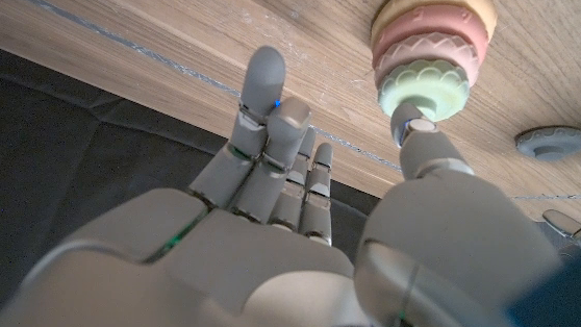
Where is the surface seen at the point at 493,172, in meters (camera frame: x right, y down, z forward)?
(0.369, 0.015, 0.403)

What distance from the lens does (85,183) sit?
0.501 meters

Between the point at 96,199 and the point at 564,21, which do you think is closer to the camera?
the point at 564,21

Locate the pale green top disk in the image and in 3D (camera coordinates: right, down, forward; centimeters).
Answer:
(424, 83), at (9.4, -5.1, 15.9)

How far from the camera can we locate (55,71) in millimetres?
505

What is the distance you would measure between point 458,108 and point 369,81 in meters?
0.122

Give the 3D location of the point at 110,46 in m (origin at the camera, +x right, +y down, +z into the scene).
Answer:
(-0.264, -0.160, 0.364)

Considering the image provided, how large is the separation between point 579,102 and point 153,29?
47.7cm

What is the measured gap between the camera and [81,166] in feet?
1.656

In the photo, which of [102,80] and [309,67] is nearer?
[309,67]

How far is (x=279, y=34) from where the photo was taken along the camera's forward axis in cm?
25.1

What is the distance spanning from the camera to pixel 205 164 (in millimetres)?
586

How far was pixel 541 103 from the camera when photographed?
235mm

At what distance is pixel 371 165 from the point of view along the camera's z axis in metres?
0.528

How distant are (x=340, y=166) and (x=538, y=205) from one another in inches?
17.49

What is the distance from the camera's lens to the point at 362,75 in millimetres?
271

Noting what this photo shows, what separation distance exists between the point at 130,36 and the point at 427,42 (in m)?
0.361

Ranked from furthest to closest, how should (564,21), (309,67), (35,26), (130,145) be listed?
(130,145)
(35,26)
(309,67)
(564,21)
